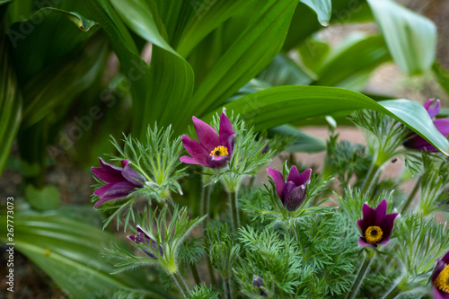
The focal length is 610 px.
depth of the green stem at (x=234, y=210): 51.8 centimeters
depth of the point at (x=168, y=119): 62.1 centimeters
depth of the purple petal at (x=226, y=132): 47.3 centimeters
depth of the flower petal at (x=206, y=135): 48.0 centimeters
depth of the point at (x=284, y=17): 57.0 centimeters
